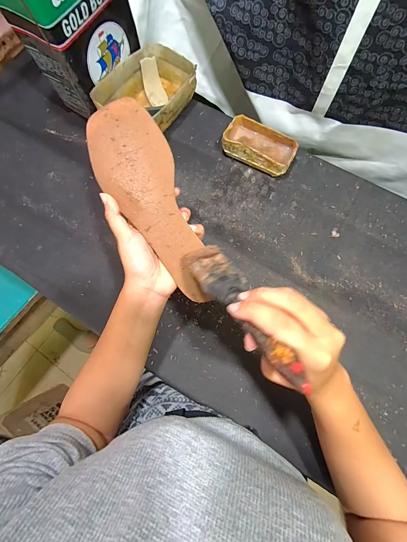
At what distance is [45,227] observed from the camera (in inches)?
18.64

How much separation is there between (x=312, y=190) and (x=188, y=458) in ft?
1.42

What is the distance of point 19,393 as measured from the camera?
1.22 m

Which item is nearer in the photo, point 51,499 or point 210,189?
point 51,499

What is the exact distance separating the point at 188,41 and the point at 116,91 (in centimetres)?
29.9

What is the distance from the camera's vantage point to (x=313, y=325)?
0.678 feet

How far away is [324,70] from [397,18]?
0.404ft

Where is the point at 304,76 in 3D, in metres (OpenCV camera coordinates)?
(0.205, -0.395, 0.508)

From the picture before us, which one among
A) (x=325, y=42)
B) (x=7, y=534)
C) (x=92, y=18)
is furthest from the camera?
(x=325, y=42)

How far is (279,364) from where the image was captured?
0.628ft

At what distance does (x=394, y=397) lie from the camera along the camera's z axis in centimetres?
39.7

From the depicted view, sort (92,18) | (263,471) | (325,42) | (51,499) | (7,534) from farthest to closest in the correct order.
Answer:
(325,42)
(92,18)
(263,471)
(51,499)
(7,534)

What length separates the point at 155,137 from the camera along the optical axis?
0.30 meters

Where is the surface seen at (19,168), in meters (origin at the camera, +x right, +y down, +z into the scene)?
(-0.337, -0.191, 0.494)

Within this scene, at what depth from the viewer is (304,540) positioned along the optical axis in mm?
205

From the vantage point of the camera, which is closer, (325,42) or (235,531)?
(235,531)

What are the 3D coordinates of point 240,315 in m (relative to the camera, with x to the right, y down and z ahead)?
(0.030, 0.033, 0.214)

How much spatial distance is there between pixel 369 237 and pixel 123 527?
1.586 feet

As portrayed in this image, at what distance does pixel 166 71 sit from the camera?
20.18 inches

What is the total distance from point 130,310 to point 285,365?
18.0 cm

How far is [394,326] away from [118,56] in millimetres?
654

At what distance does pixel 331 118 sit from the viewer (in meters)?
0.56

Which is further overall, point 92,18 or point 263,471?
point 92,18
